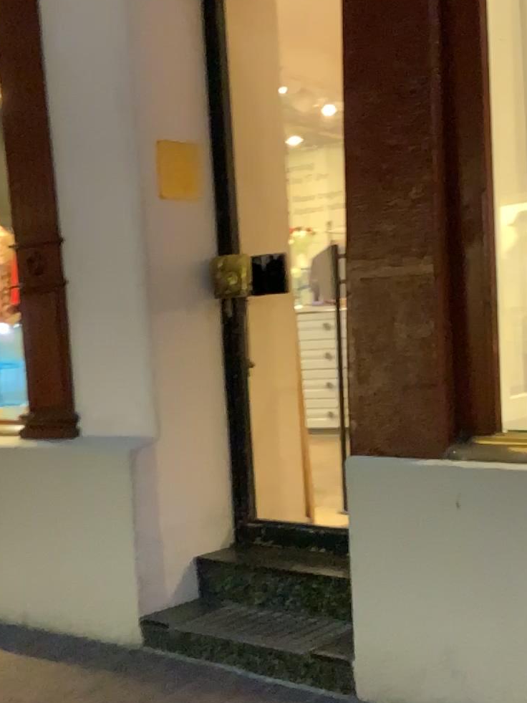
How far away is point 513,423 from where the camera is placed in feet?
10.2

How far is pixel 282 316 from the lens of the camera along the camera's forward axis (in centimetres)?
434

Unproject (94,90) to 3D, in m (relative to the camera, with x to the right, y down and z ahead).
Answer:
(-0.59, -0.91, 4.00)

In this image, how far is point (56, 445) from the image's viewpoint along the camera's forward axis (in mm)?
4151

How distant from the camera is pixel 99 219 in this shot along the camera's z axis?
13.3ft

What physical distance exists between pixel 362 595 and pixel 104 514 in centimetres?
118

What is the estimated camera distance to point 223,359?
14.2 ft

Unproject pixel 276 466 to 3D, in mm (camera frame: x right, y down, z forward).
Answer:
(51, 447, 4410)

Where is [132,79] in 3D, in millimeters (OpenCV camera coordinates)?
(-458, -942, 3983)

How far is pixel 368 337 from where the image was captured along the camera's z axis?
10.2ft

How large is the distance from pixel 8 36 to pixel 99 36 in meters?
0.49

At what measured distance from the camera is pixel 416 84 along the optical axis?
305 cm

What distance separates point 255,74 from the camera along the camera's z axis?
4455mm

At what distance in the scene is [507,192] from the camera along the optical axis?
10.2 feet
